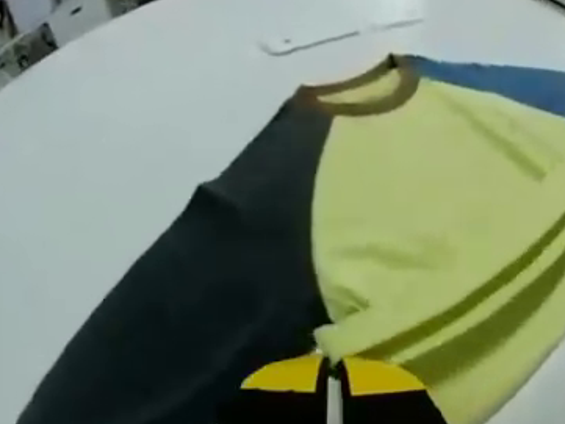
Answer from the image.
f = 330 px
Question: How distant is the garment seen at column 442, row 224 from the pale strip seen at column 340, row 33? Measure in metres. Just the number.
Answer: 0.329

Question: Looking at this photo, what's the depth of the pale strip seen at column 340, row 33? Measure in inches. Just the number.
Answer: 16.1

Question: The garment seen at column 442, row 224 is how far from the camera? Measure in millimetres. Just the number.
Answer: 205

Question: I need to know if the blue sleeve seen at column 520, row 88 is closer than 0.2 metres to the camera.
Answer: No.

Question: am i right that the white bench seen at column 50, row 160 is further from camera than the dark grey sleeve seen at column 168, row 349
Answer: Yes.

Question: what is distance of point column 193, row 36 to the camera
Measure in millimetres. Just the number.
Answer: 482

